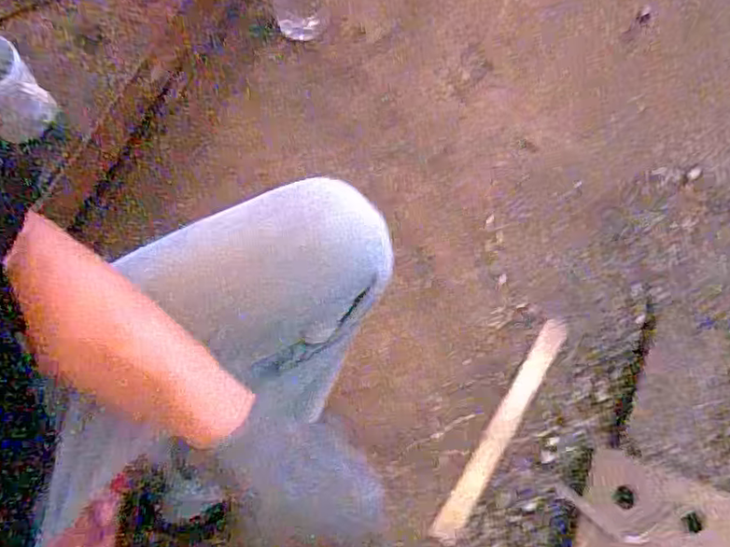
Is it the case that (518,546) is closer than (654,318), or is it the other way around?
(518,546)

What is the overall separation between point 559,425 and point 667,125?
20.08 inches

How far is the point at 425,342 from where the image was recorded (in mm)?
796

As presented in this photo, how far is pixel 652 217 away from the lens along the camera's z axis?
0.878m

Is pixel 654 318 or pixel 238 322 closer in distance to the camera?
pixel 238 322

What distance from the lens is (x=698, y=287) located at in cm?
84.1

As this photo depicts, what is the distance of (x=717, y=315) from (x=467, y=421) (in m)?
0.385

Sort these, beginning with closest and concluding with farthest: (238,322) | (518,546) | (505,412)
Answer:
(238,322) < (518,546) < (505,412)

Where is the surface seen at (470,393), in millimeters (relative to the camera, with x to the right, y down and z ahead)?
(138, 156, 772)

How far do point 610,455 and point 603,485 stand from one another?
40 mm

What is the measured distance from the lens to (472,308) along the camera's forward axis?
816 millimetres

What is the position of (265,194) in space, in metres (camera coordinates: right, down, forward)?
(-0.078, -0.061, 0.460)

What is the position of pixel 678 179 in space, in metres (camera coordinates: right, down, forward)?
(0.474, -0.142, 0.904)

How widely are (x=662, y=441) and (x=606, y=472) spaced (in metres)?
0.096

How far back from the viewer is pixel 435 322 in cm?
80.5

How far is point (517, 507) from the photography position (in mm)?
703

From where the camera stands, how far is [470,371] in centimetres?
78.4

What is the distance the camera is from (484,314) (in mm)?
814

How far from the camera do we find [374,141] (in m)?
0.921

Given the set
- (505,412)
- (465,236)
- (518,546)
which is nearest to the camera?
(518,546)

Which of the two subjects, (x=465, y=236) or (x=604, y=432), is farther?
(x=465, y=236)

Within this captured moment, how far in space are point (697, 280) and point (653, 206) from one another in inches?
4.85

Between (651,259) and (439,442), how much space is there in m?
0.408
